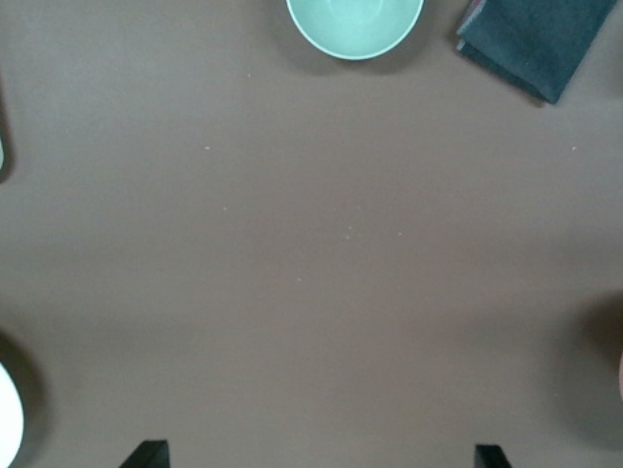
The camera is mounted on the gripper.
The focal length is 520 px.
depth of the spot at [473, 314]: 53.9 centimeters
the spot at [223, 82] range from camera: 51.8 centimeters
depth to the spot at [27, 75]: 53.6 centimeters
